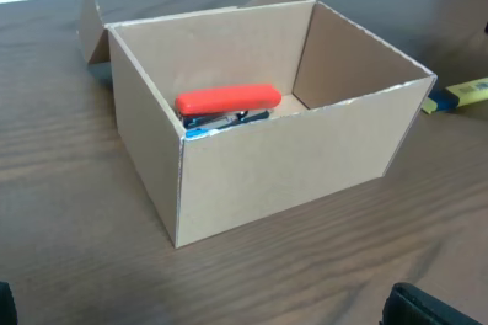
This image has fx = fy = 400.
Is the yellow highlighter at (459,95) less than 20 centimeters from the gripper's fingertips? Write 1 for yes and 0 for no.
0
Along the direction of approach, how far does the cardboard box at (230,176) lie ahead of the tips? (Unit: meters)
0.142
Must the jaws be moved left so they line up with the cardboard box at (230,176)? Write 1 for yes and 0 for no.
0
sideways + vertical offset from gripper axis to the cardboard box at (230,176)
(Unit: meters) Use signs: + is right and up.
(0.021, -0.041)
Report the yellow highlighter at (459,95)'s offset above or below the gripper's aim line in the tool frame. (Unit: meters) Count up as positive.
-0.046
